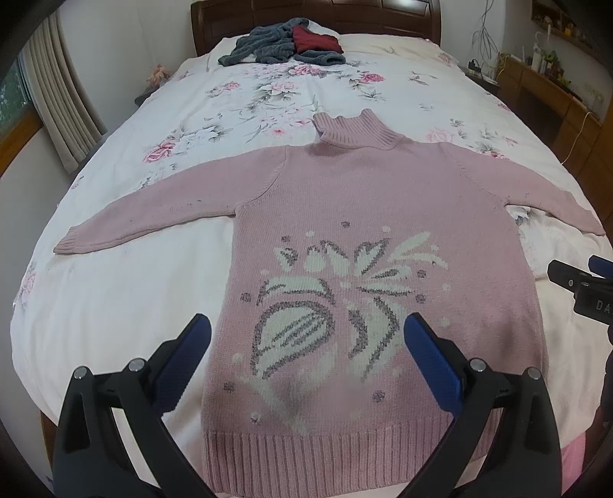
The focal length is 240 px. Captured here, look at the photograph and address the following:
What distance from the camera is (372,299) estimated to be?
244mm

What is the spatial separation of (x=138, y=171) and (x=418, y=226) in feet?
1.949

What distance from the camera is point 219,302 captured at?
0.255 metres

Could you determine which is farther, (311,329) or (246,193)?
(246,193)

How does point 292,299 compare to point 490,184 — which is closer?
point 292,299

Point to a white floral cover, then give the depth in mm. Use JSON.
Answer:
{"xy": [291, 84], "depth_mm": 630}

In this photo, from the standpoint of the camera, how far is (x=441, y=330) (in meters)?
0.212

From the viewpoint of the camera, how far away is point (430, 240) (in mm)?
280

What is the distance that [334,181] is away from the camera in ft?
1.200

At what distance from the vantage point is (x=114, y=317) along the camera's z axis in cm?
24.2

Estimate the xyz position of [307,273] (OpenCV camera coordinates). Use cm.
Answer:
(0.0, 2.4, 27.0)

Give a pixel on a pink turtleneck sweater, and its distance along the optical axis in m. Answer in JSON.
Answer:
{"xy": [367, 214], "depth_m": 0.322}

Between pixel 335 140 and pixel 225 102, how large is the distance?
17.50 inches

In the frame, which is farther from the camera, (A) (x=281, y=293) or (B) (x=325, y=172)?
(B) (x=325, y=172)

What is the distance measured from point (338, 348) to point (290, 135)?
1.385ft

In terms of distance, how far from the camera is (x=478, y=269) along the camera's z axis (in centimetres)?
24.4

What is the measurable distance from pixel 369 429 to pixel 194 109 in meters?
0.866

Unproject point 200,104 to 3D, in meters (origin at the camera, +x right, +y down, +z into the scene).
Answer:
(-0.355, -0.489, 0.609)

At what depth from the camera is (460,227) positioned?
0.285m
